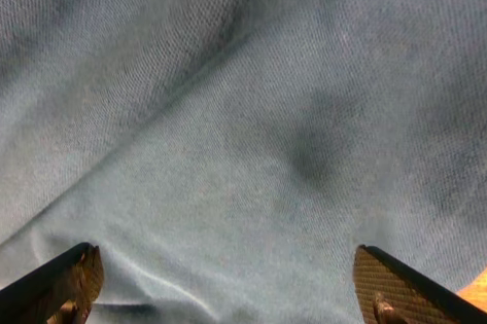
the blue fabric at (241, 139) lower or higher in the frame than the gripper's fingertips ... higher
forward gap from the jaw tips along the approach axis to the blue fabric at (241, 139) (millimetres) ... 47
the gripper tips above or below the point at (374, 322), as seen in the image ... above
